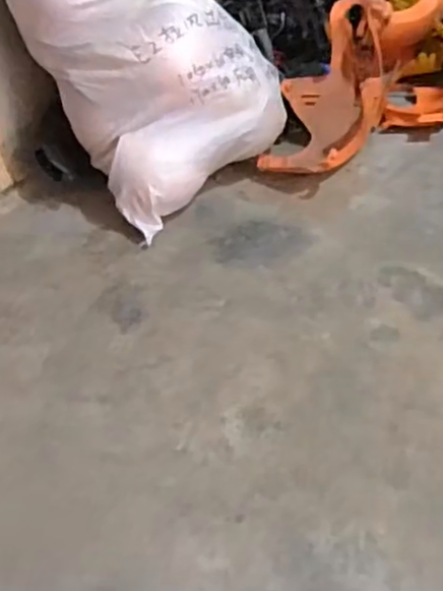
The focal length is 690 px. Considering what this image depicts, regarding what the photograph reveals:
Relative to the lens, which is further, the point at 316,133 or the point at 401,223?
the point at 316,133

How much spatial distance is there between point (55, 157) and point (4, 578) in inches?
34.48

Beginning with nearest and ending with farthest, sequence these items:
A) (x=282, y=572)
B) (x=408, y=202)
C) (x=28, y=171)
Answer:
(x=282, y=572) → (x=408, y=202) → (x=28, y=171)

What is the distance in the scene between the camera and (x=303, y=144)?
1.719m

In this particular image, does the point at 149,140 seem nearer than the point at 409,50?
Yes

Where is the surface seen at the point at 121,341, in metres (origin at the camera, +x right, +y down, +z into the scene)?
(-0.195, 0.087, 1.395)

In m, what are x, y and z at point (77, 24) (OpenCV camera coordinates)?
(-0.285, -0.535, 1.347)

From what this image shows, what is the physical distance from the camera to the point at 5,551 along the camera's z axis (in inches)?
45.56

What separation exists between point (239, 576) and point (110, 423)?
356 mm

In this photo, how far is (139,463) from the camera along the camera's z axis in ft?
3.956

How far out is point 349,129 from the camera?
1744mm

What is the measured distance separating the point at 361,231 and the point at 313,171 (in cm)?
21.7

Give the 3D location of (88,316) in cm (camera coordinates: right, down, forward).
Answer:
(-26.9, 4.1, 144.9)

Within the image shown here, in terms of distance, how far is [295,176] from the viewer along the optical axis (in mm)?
1679

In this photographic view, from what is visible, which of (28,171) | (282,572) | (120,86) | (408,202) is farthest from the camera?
(28,171)

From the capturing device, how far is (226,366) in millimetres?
1311

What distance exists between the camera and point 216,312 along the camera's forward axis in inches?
55.33

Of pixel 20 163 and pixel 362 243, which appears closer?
pixel 362 243

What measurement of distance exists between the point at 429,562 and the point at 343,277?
0.588m

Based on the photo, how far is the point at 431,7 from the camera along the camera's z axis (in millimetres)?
1679

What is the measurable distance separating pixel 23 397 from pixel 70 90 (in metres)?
0.638

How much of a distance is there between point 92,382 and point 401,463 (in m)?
0.579

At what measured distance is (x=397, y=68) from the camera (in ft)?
5.831
